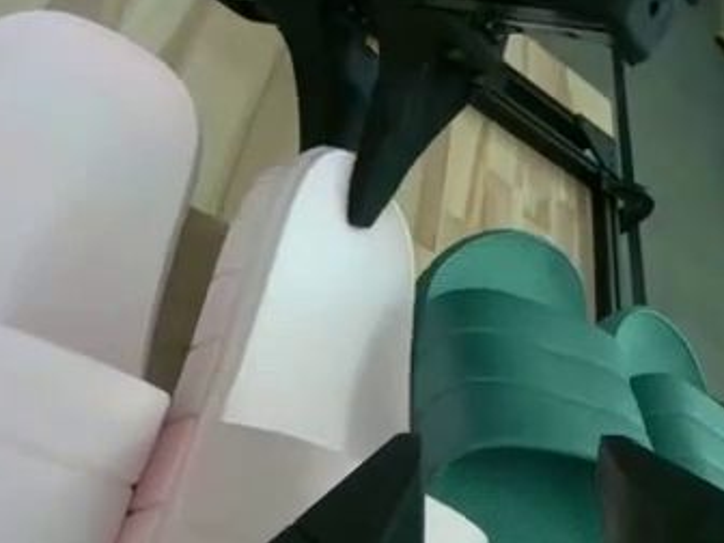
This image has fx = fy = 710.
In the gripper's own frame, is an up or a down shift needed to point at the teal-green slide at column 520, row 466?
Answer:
Down.
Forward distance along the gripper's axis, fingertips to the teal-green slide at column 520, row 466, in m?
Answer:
Approximately 0.149 m.
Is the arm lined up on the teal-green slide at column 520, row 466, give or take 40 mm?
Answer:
No.
